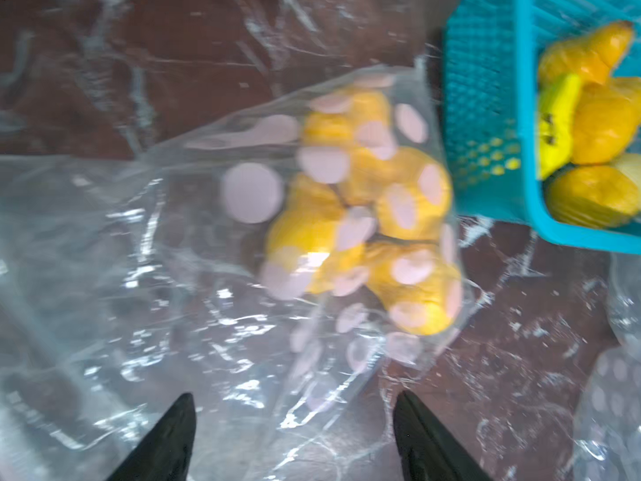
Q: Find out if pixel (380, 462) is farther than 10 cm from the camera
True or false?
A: true
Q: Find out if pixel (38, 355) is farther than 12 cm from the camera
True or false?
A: true
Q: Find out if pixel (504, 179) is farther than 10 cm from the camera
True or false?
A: true
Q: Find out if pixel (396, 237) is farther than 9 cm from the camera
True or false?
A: true
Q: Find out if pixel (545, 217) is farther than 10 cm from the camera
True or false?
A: true
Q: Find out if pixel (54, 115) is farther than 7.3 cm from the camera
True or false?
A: true
